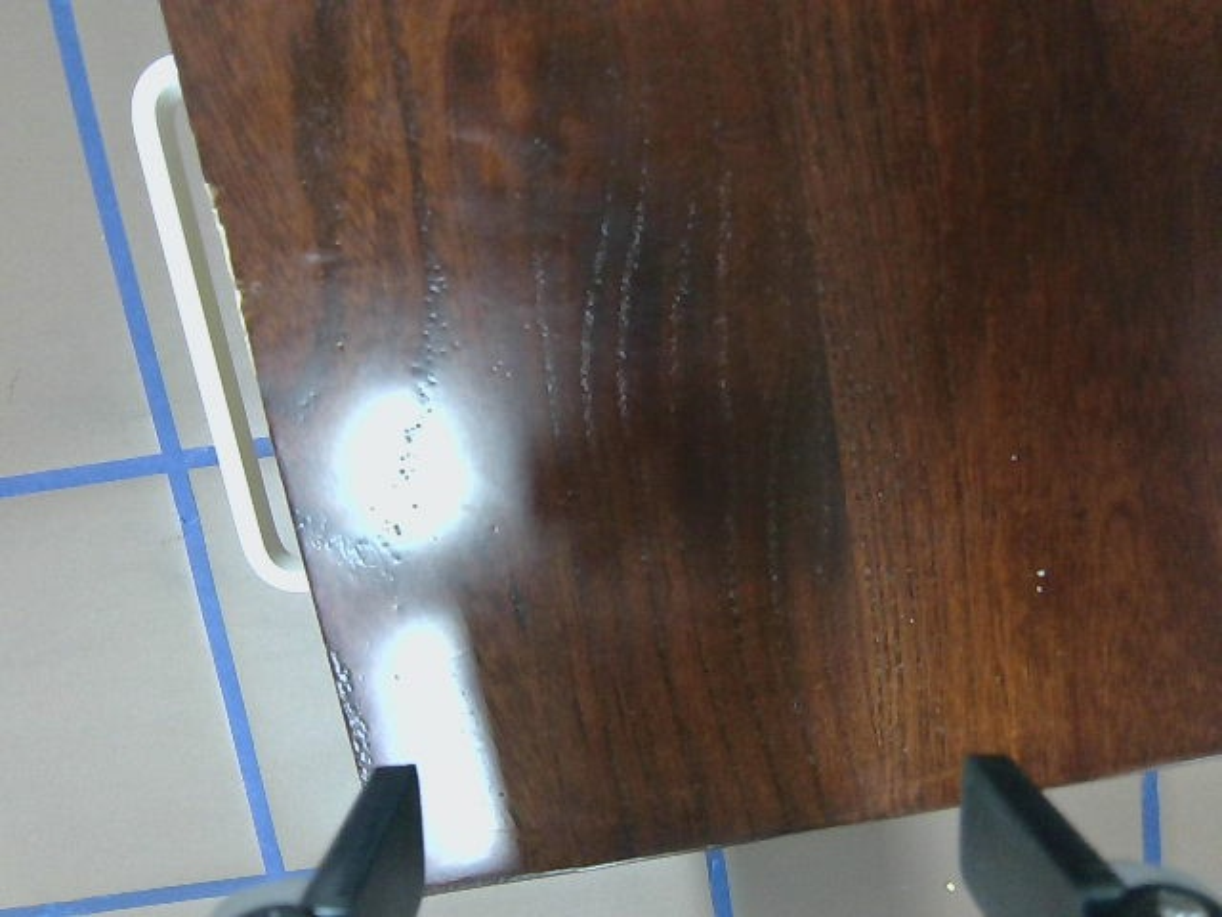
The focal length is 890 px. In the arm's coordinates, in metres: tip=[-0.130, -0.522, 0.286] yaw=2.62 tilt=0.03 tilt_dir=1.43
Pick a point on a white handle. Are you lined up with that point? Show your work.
White handle: at (159, 96)
Spot straight below the gripper: (660, 627)
Gap right in the image ~ -0.144 m
Gap up in the image ~ 0.154 m
Image right, in the arm's axes = (cos(yaw), sin(yaw)) = (cos(2.62), sin(2.62)) = (-0.867, 0.498)
Image up, in the arm's axes = (-sin(yaw), cos(yaw)) = (-0.498, -0.867)
Move = gap right * image right + gap up * image up = -0.144 * (-0.867, 0.498) + 0.154 * (-0.498, -0.867) = (0.048, -0.205) m
Goal = tip + move = (-0.130, -0.522) + (0.048, -0.205) = (-0.082, -0.727) m
Distance to move = sqrt(0.048**2 + (-0.205)**2) = 0.211 m
Lined up (within 0.02 m)? 0.211 >= 0.02, so no
